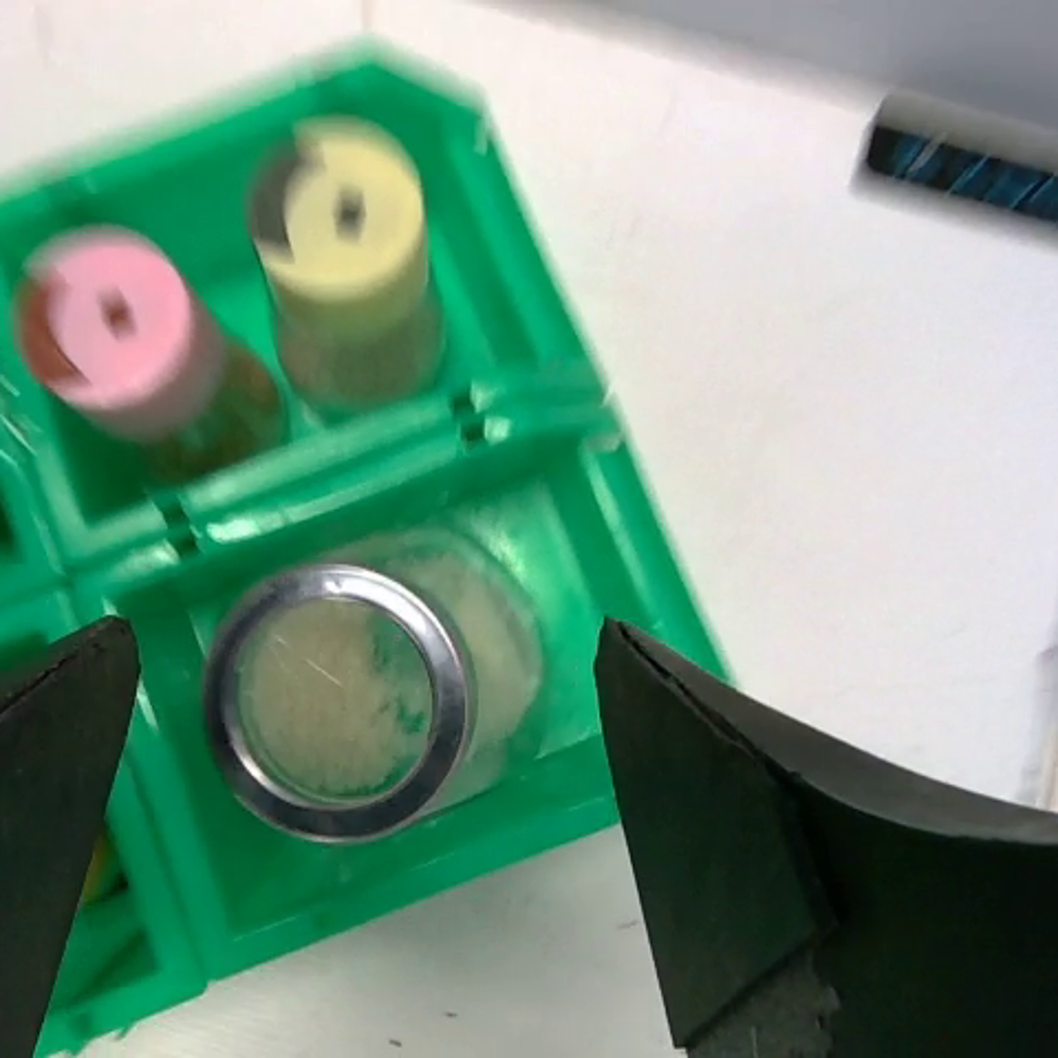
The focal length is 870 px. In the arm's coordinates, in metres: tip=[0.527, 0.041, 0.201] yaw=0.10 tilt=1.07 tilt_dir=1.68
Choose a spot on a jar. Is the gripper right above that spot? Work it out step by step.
Jar: at (373, 677)
Where the gripper would land: (379, 658)
Error right in the picture ≈ -0.001 m
Error up in the picture ≈ -0.005 m
Picture right, in the arm's axes = (cos(yaw), sin(yaw)) = (cos(0.10), sin(0.10)) = (0.995, 0.100)
Picture up, in the arm's axes = (-sin(yaw), cos(yaw)) = (-0.100, 0.995)
Move = error right × picture right + error up × picture up = -0.001 × (0.995, 0.100) + (-0.005) × (-0.100, 0.995) = (0.000, -0.005) m
New position = tip + move = (0.527, 0.041) + (0.000, -0.005) = (0.527, 0.036) m
Distance to move = √(0.000² + (-0.005)²) = 0.005 m
Lined up (within 0.02 m)? 0.005 < 0.02, so yes
